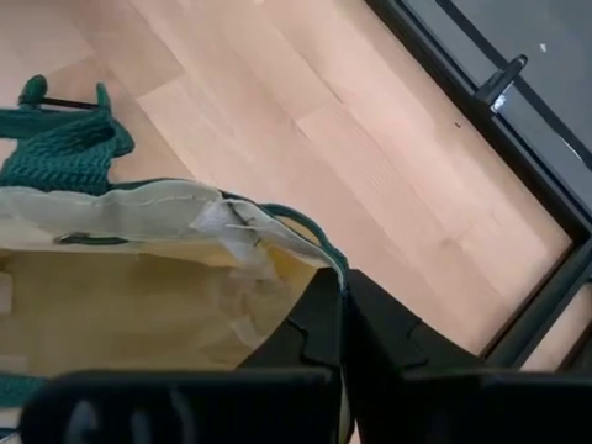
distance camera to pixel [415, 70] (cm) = 36.5
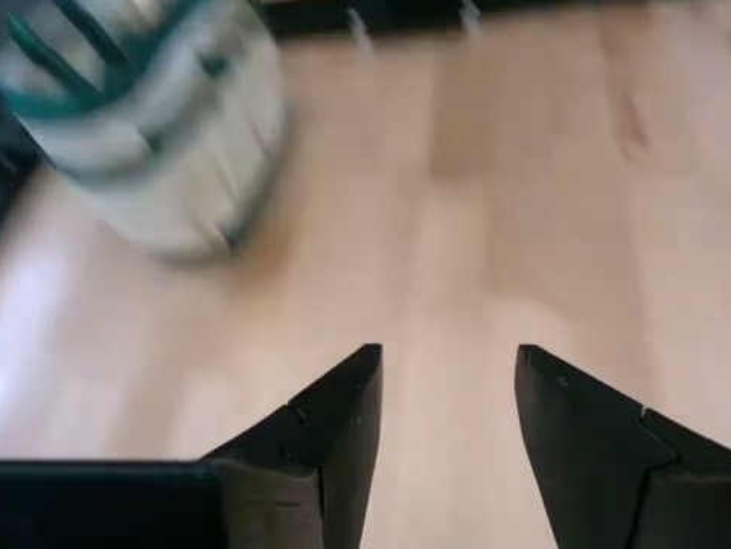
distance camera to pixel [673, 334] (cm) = 27.0
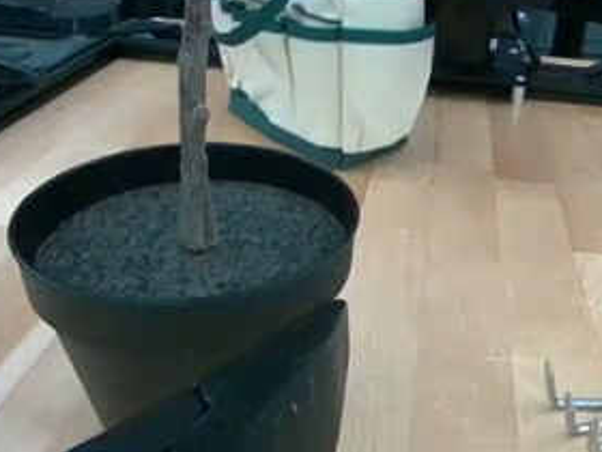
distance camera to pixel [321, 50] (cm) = 47.2
